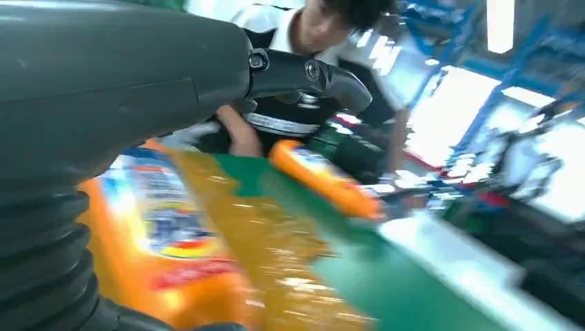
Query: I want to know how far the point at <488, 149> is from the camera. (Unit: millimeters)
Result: 2111 millimeters.
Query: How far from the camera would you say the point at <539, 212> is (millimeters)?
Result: 1403 millimeters.
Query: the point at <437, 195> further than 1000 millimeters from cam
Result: Yes.
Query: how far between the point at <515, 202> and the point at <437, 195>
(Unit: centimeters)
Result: 57.6 centimeters.
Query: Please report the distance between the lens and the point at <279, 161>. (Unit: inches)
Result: 27.4 inches.
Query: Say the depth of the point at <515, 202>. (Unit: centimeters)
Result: 146.4 centimeters.
